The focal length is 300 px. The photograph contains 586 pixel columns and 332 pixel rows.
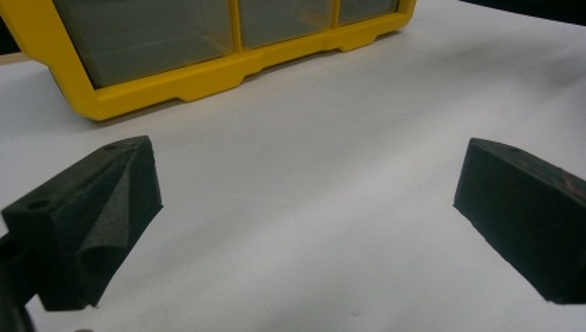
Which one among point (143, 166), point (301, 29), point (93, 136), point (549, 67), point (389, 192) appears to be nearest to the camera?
point (143, 166)

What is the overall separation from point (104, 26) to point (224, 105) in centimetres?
9.8

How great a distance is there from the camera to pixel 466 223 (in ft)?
0.56

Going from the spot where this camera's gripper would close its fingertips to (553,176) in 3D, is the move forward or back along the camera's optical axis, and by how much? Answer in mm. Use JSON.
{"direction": "back", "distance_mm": 42}

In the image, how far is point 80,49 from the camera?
19.7 cm

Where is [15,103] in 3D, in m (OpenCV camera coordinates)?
(-0.231, -0.053, 0.248)

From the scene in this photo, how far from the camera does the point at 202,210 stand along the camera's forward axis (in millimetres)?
171

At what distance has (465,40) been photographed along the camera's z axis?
39.5 centimetres

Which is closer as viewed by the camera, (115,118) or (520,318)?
(520,318)

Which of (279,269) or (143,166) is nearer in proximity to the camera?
(143,166)

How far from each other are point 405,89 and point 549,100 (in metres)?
0.14

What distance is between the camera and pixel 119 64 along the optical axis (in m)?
0.22

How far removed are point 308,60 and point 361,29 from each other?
7.7 centimetres

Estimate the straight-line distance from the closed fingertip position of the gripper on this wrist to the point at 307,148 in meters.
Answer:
0.11

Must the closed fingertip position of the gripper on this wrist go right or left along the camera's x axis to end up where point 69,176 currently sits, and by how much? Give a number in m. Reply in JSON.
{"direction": "left", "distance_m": 0.053}

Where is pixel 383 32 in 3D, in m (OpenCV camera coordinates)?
(0.114, -0.168, 0.376)

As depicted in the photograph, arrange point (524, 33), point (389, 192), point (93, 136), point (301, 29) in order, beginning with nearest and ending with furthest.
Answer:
point (389, 192), point (93, 136), point (301, 29), point (524, 33)

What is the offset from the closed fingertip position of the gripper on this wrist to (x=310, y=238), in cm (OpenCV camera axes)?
(0.4, 4.3, 5.2)

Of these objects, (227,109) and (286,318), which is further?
(227,109)

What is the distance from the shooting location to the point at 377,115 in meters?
0.25

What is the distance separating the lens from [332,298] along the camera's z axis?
0.445 ft

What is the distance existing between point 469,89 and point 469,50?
0.11 metres

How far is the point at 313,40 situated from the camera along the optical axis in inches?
12.36

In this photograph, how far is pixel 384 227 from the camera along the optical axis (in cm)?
16.6

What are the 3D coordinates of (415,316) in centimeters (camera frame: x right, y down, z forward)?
(5.3, 6.6, 13.1)

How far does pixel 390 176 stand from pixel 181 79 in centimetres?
17.7

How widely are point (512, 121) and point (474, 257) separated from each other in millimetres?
160
